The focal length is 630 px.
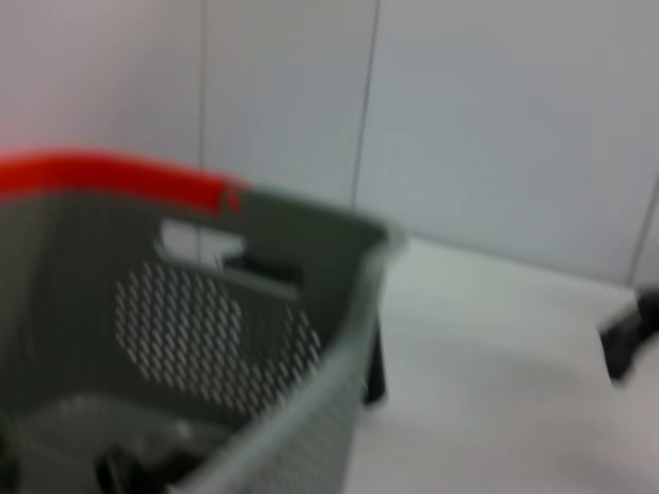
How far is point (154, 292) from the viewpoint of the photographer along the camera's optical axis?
42.6 cm

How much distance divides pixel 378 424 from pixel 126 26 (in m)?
0.348

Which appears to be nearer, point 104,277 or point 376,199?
point 104,277

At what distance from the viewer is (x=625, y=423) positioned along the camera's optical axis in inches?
20.17

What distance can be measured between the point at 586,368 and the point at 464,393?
139 millimetres

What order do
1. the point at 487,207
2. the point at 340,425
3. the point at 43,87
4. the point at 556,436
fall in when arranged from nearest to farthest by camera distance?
1. the point at 340,425
2. the point at 43,87
3. the point at 556,436
4. the point at 487,207

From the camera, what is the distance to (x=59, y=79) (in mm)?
414

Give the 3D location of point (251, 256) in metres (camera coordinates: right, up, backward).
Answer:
(-0.052, -0.004, -0.461)

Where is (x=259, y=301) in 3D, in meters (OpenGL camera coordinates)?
(-0.039, -0.031, -0.393)

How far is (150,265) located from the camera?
1.381 ft

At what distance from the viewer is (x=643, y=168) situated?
76.3 centimetres

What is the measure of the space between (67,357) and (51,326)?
0.027 metres

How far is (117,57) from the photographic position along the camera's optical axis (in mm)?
454

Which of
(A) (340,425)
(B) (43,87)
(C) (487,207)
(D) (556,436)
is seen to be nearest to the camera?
(A) (340,425)

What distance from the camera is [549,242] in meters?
0.838

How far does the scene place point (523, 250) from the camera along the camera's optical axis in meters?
0.856

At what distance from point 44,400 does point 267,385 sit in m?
0.164

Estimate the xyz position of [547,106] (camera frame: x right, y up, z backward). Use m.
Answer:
(0.279, 0.181, -0.786)

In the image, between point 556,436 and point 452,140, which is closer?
point 556,436

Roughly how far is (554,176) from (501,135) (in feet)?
0.279

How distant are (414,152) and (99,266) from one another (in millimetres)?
548

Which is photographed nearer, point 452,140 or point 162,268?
point 162,268

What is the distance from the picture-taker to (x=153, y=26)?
47.7 cm
